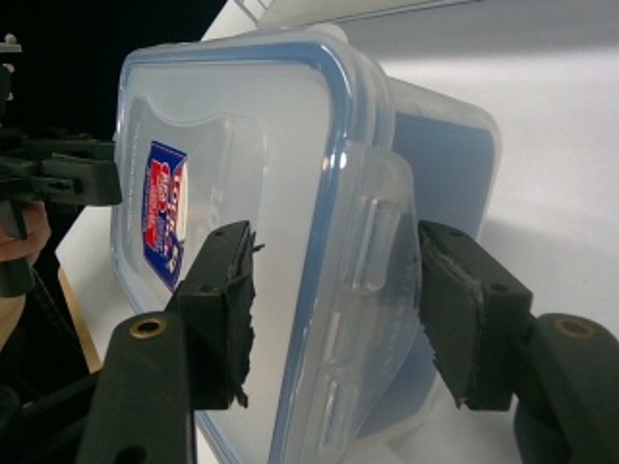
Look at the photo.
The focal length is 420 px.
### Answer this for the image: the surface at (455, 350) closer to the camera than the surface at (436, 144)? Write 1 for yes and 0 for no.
1

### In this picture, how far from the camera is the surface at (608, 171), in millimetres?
Roughly 151 mm from the viewpoint.

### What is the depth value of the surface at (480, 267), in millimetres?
Looks like 78 mm.

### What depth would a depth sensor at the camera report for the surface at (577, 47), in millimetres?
Somewhere near 181 mm.

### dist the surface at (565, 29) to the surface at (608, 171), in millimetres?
About 78 mm.

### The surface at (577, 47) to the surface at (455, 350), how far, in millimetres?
Approximately 168 mm.

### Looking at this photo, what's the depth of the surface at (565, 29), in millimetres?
About 188 mm from the camera.

